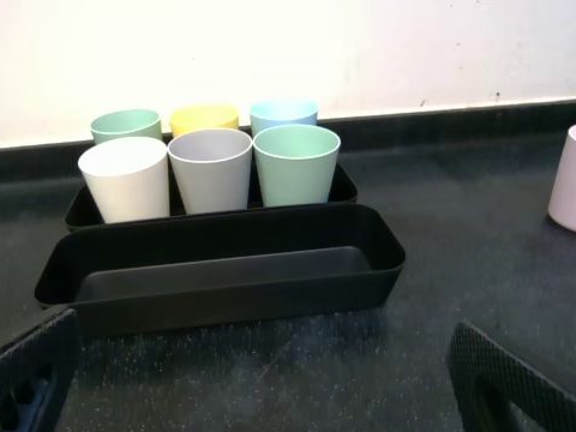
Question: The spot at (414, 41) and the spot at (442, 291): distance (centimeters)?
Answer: About 31.7 cm.

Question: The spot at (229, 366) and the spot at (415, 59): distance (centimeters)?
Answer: About 42.7 cm.

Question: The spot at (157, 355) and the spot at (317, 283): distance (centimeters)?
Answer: About 12.1 cm.

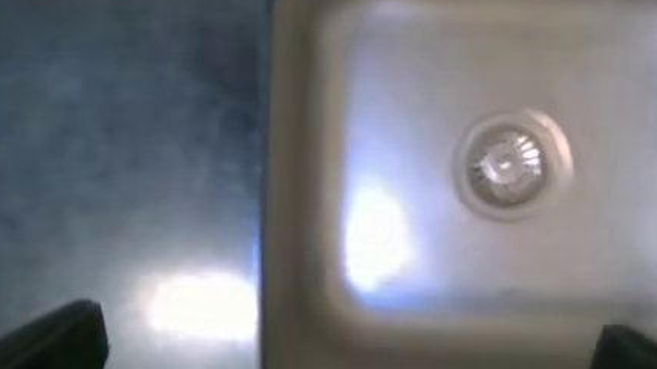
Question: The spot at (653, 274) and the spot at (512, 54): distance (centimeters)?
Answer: About 17.7 cm.

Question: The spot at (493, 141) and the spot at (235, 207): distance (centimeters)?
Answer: About 18.0 cm.

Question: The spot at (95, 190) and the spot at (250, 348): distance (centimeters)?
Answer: About 15.2 cm.

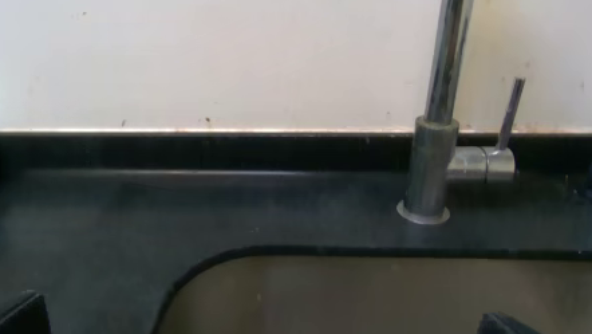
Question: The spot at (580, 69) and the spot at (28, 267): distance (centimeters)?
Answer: About 59.2 cm.

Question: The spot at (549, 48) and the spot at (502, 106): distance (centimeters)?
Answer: About 7.4 cm.

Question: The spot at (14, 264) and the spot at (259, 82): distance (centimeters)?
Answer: About 30.2 cm.

